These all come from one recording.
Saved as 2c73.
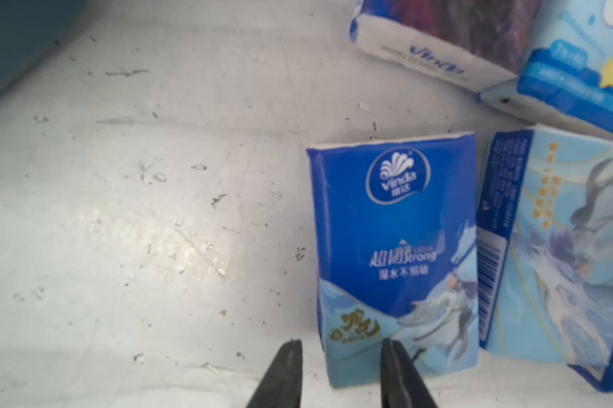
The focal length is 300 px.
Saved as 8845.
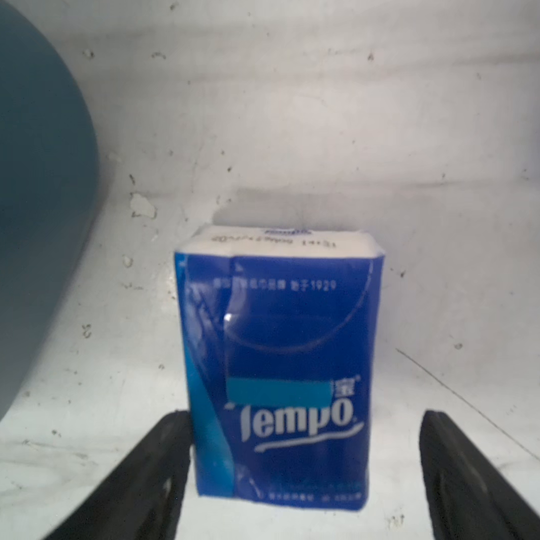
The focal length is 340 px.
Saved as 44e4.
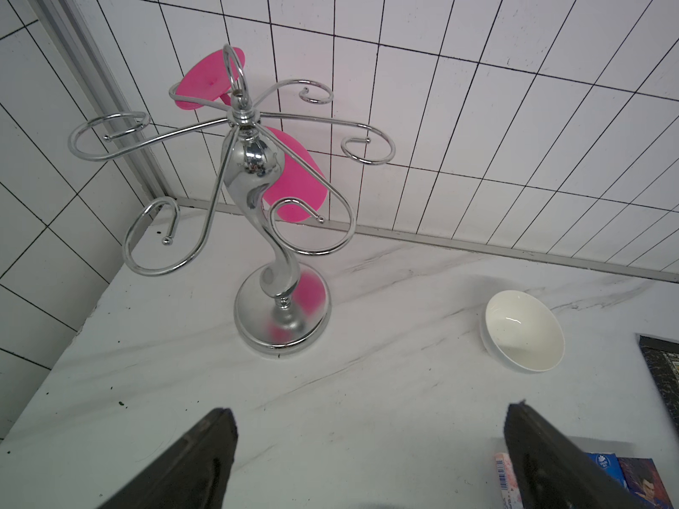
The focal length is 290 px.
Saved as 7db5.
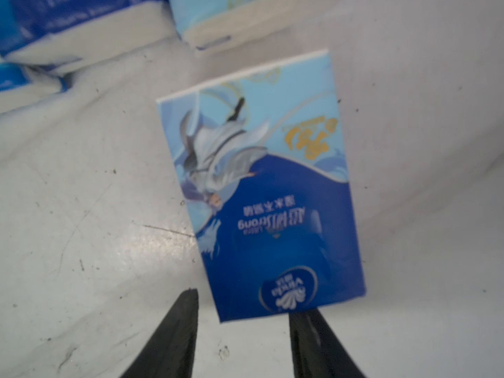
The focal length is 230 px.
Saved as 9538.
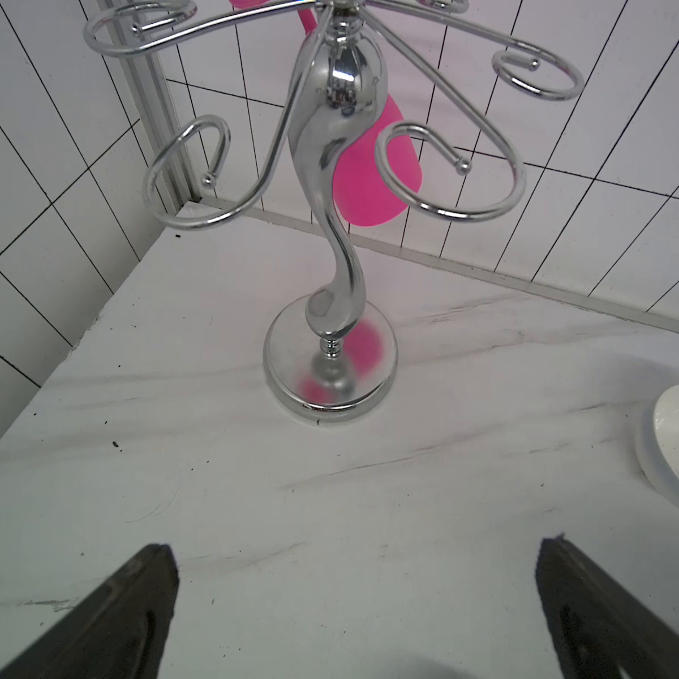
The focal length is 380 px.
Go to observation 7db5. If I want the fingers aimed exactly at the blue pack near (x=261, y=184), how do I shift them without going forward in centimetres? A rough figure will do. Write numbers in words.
right by zero centimetres and up by five centimetres
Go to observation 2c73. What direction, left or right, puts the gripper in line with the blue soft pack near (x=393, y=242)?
right
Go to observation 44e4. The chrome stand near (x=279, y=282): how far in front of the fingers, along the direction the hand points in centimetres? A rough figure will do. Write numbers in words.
twenty-six centimetres
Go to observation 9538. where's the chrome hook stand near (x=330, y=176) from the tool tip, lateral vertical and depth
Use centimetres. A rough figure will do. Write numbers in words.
left by one centimetre, up by seven centimetres and forward by nineteen centimetres
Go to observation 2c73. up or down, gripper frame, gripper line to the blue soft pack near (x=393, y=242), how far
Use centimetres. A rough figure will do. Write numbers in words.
up by three centimetres
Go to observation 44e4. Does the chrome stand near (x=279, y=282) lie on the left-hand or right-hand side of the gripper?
left
